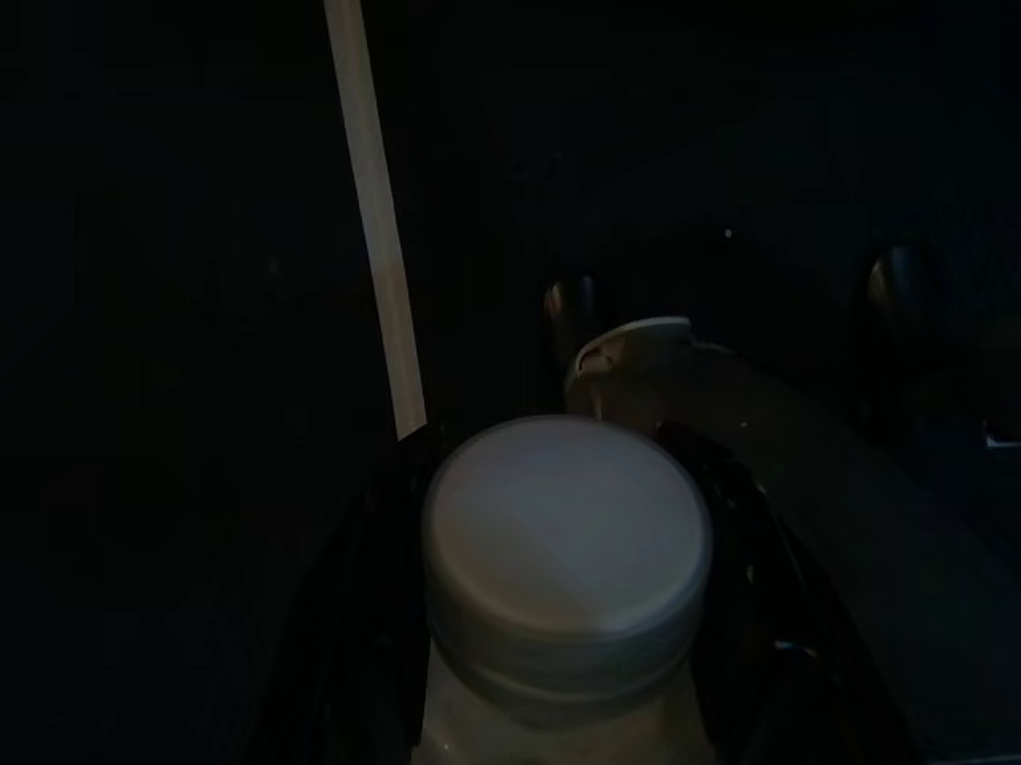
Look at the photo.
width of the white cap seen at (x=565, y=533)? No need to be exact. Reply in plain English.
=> Close to 0.03 m.
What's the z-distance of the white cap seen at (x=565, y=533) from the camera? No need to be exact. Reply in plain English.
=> About 0.07 m.
